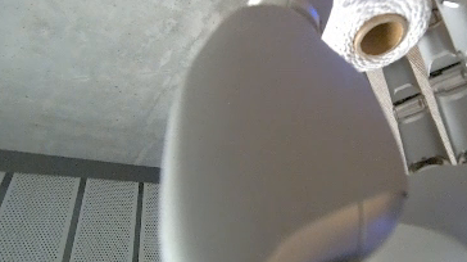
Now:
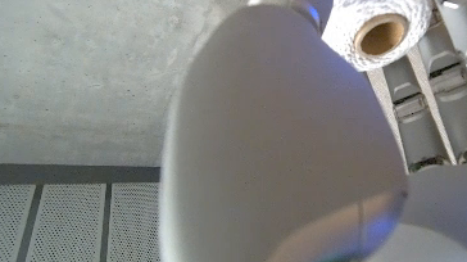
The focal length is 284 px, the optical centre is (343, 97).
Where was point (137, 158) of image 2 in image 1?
[117, 154]
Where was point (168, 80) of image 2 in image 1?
[159, 80]
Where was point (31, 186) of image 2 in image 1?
[0, 174]
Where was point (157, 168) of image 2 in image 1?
[136, 167]
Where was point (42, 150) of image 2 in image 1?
[17, 137]
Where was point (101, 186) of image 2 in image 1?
[75, 180]
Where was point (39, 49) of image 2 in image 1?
[26, 36]
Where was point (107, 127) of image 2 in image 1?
[88, 121]
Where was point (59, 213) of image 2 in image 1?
[26, 206]
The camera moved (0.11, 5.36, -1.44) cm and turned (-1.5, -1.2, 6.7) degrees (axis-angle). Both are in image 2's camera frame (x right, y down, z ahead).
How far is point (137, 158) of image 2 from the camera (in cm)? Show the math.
In image 1: (117, 154)
Lens distortion: small, but non-square pixels can throw off triangulation
Depth by eye ≈ 118.9 cm
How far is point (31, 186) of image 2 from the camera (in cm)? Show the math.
In image 1: (0, 174)
Lens distortion: small, but non-square pixels can throw off triangulation
Depth by eye ≈ 96.7 cm
